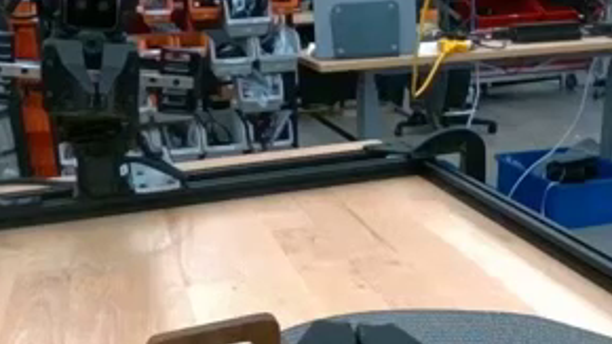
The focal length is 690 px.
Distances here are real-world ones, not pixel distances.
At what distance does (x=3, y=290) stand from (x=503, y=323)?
0.390m

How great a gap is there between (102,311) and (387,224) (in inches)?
11.05

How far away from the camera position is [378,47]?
2.241m

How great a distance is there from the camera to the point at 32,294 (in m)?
0.534

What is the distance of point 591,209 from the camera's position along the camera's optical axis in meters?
2.613

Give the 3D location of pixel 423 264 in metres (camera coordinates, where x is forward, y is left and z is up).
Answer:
(0.569, -0.097, -0.078)

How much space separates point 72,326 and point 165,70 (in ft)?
0.782

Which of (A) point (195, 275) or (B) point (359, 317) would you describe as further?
(A) point (195, 275)

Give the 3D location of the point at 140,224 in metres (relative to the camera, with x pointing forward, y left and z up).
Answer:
(0.672, 0.164, -0.052)

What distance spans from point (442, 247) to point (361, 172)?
208 mm

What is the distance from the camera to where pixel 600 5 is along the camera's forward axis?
3.165 meters

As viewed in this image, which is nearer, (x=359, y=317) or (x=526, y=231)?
(x=359, y=317)

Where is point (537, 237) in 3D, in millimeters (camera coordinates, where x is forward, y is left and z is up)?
(609, -204, -58)

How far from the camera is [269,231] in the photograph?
0.651 metres

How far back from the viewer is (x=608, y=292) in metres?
0.517

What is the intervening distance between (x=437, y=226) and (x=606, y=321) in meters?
0.205

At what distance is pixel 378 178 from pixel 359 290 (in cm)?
27.7

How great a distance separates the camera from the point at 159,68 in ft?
1.975

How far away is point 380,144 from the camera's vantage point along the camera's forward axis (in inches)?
33.38

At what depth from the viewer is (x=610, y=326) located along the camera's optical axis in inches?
18.42
